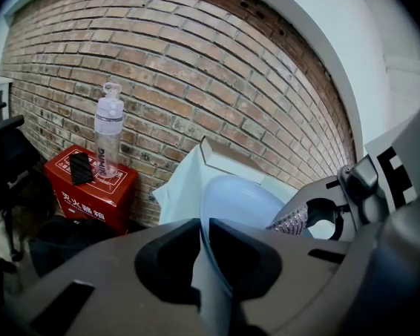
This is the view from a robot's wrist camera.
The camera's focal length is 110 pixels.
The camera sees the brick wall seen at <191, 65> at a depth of 289 mm.
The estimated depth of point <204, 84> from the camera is 327 mm.
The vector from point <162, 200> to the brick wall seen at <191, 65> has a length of 479 mm.
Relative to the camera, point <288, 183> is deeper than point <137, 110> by 330 mm.
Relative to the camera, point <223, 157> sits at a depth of 288 mm.
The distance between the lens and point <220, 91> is 348 mm.
